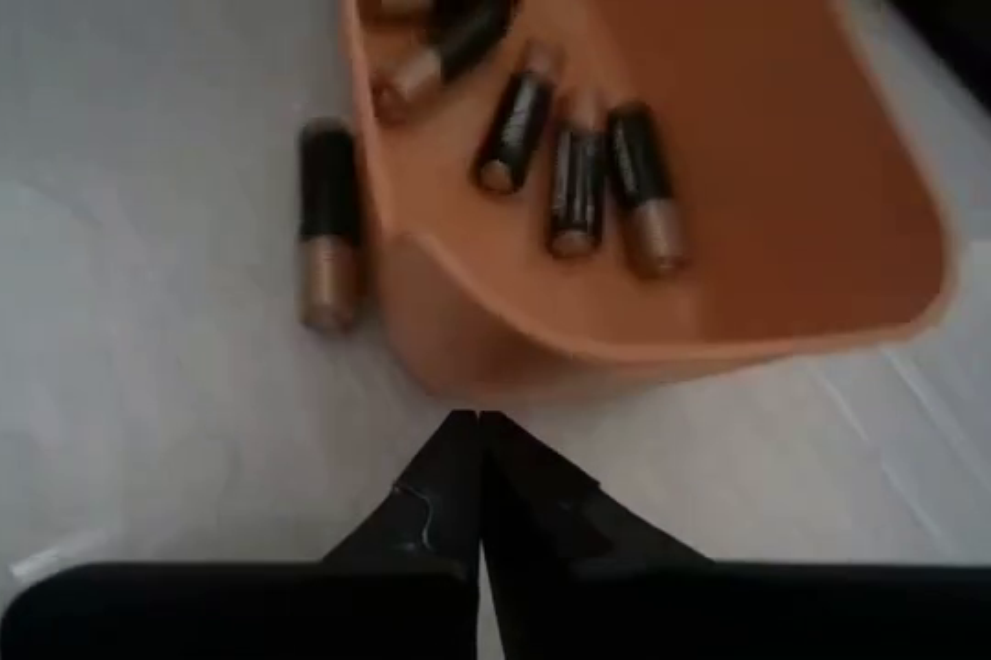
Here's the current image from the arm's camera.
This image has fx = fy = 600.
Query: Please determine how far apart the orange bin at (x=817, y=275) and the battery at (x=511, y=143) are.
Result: Best guess: 80 mm.
